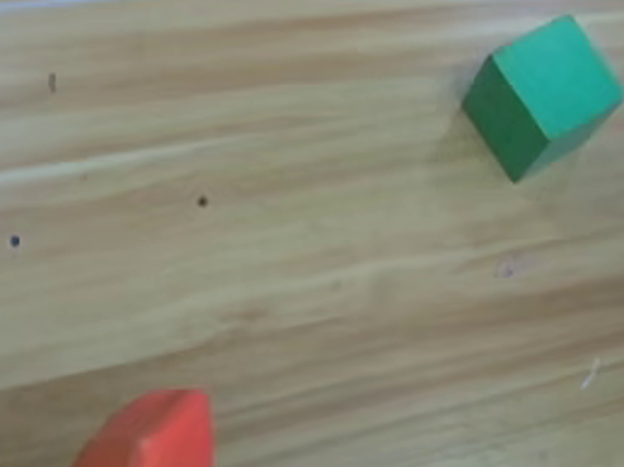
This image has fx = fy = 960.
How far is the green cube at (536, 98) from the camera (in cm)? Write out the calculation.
Real size ≈ 5.6 cm
Opposite edges: (480, 136), (600, 56)
Size in the image = √((600 - 480)² + (136 - 56)²) = 144 px
Depth = focal length × real size / size in the image = 960 × 5.6 / 144 = 37.3 cm
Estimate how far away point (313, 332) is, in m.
0.35
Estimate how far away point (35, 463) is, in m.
0.32
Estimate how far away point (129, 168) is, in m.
0.35
